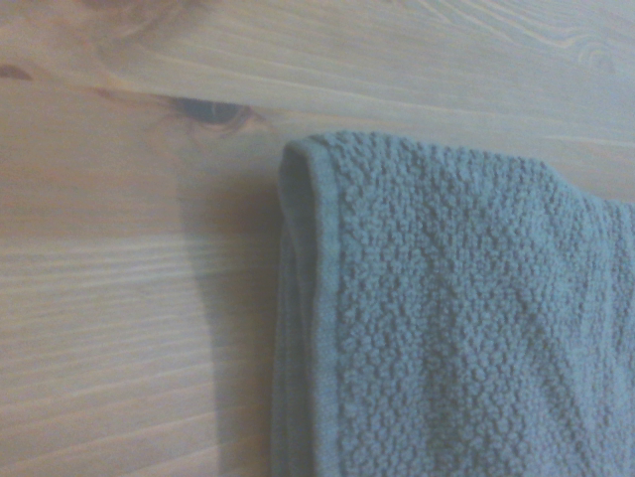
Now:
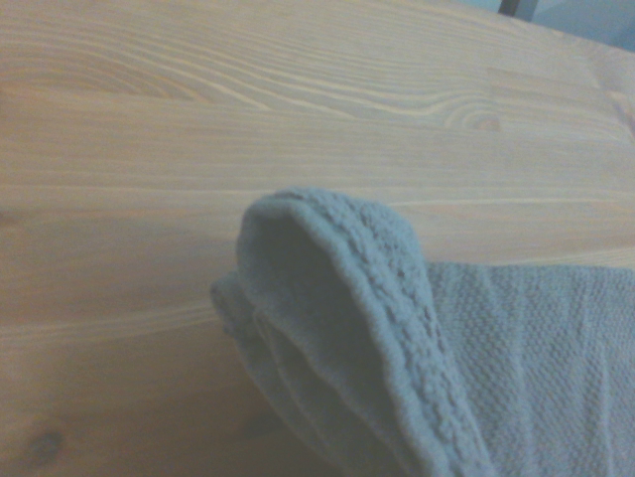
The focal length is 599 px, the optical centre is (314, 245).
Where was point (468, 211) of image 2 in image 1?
[603, 150]
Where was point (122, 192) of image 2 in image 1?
[345, 97]
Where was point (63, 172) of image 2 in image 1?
[294, 67]
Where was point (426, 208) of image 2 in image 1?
[574, 144]
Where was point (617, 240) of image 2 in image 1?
out of view
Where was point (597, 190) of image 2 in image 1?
out of view
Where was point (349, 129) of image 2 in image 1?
[511, 54]
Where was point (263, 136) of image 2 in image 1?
[448, 51]
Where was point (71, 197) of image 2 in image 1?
[305, 97]
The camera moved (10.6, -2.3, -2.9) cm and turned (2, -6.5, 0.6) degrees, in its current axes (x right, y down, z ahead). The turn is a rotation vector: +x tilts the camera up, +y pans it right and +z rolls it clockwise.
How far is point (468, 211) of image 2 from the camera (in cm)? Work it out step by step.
Match in image 1: (603, 150)
Lens distortion: small
With the camera's turn undone = (603, 150) rotated by (-2, 6.5, -0.6) degrees = (689, 162)
Parallax in x = 689 - 468 = 221 px
Pixels from centre = 689 - 314 = 375 px
Depth = (focal length * move right - pixels from centre * move ahead) / parallax = (599 * 10.6 - 375 * (-2.9)) / 221 = (6349.4 - (-1087.5)) / 221 = 7436.9 / 221 = 33.7 cm
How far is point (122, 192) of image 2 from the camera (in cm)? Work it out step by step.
Match in image 1: (345, 97)
Lens distortion: small
With the camera's turn undone = (345, 97) rotated by (-2, 6.5, -0.6) degrees = (412, 117)
Parallax in x = 412 - 122 = 290 px
Pixels from centre = 412 - 314 = 98 px
Depth = (focal length * move right - pixels from centre * move ahead) / parallax = (599 * 10.6 - 98 * (-2.9)) / 290 = (6349.4 - (-284.2)) / 290 = 6633.6 / 290 = 22.9 cm
